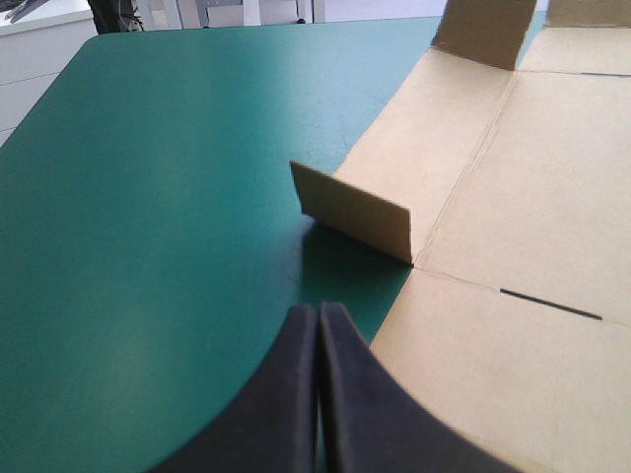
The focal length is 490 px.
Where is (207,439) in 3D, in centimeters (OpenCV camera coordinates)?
(-1.4, 3.1, 6.7)

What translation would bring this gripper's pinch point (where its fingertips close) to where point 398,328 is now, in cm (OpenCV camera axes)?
(5.5, 4.4, 19.5)

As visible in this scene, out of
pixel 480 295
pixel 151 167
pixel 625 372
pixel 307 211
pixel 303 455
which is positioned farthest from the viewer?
pixel 151 167

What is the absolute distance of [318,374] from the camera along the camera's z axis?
9.9 cm

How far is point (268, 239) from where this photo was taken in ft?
1.25

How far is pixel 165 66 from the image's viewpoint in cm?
63.1

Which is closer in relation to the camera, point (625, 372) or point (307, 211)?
point (625, 372)

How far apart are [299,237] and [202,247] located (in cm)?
7.5

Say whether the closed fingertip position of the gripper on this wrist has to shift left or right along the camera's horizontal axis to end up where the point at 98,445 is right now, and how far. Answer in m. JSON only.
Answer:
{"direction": "left", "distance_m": 0.118}

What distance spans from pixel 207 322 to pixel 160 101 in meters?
0.33

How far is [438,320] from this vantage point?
12.54 inches

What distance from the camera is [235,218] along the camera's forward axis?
404 millimetres

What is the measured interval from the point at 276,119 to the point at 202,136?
3.14 inches

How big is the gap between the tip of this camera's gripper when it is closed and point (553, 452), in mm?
206

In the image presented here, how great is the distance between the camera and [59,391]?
0.29 m

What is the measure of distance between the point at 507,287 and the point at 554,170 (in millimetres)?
144

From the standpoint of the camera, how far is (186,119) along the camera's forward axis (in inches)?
20.84

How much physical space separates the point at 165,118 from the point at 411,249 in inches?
12.39

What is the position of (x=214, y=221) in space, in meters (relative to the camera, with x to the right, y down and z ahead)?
(-0.080, 0.007, 0.403)

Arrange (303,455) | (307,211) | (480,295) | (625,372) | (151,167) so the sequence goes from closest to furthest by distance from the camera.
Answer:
(303,455) < (625,372) < (480,295) < (307,211) < (151,167)

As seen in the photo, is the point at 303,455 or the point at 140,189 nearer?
the point at 303,455

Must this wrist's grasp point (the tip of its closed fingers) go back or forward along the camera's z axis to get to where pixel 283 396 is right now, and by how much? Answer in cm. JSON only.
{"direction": "back", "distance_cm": 4.3}

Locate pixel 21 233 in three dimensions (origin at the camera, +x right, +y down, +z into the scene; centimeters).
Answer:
(-23.6, 1.7, 40.1)

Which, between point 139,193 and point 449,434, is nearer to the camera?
point 449,434

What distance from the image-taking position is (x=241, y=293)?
1.127ft

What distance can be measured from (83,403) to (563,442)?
26.7 centimetres

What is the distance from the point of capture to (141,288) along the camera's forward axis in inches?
13.82
